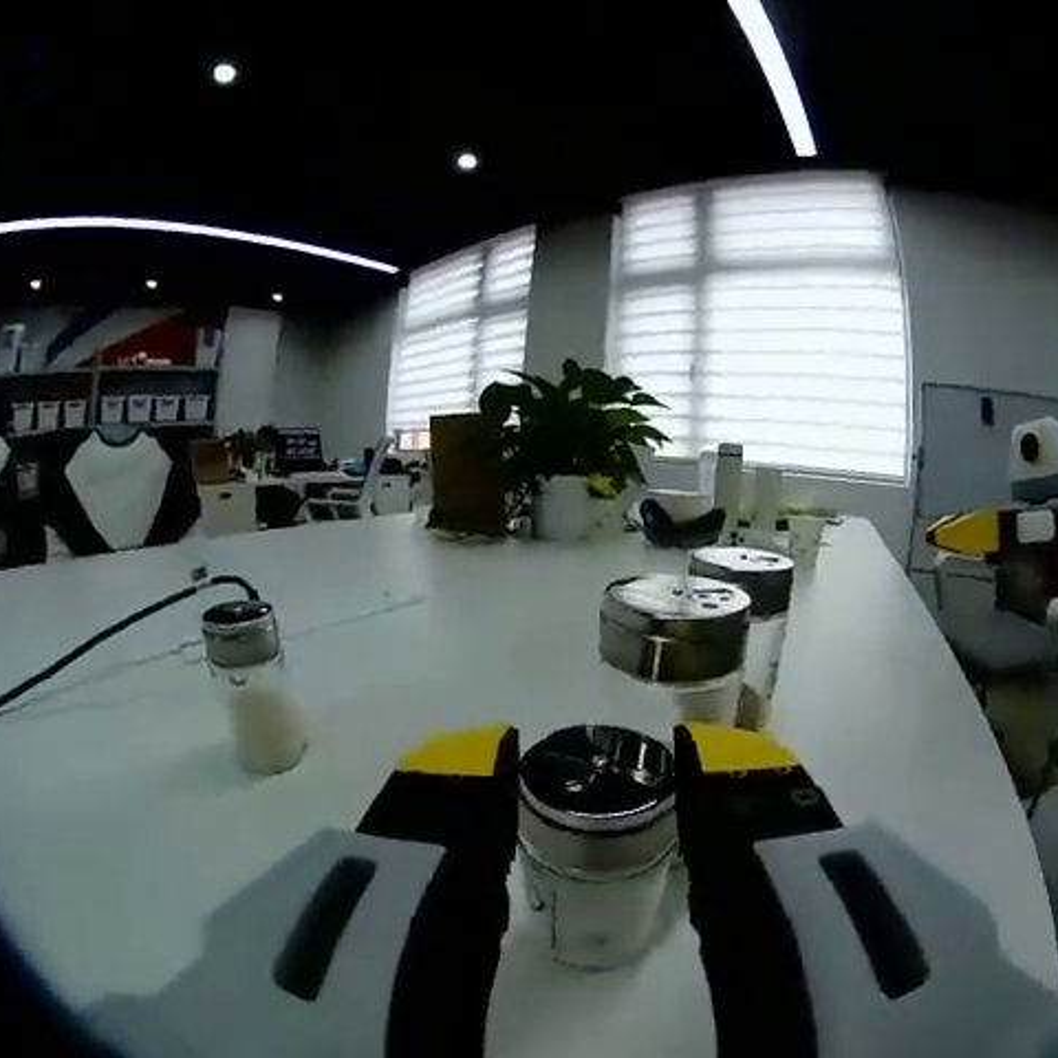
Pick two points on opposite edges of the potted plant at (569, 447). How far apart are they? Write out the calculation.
Actual span ≈ 29.9 cm
Endpoints: (506, 470), (649, 420)
Span in pixels = sqrt((649 - 506)^2 + (470 - 420)^2) = 151 px
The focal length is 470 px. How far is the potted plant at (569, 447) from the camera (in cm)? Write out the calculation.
Distance = focal length * actual span / span in pixels = 470 * 29.9 / 151 = 93.1 cm
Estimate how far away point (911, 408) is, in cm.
182.4
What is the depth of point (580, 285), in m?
2.695
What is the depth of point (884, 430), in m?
1.932
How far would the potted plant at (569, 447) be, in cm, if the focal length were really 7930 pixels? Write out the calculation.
Distance = focal length * actual span / span in pixels = 7930 * 29.9 / 151 = 1570.2 cm
